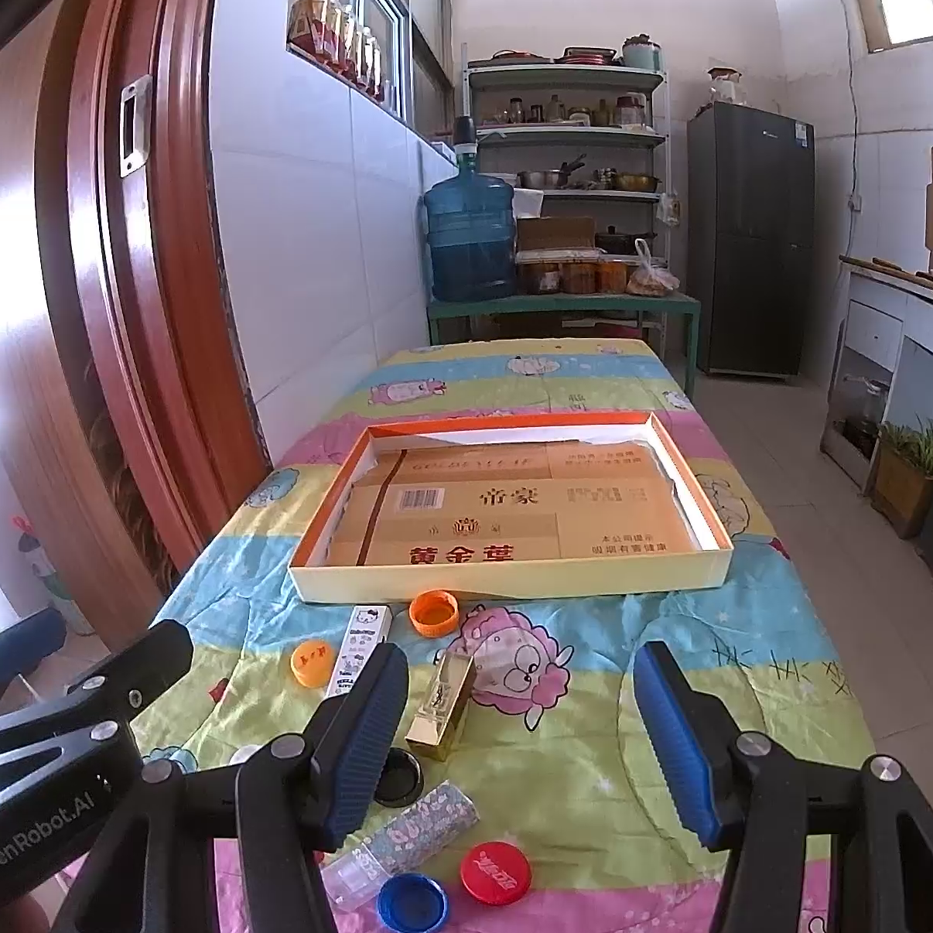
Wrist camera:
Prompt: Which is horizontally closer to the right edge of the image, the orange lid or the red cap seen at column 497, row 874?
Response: the red cap

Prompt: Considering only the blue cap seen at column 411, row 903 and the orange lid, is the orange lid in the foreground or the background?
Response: the background

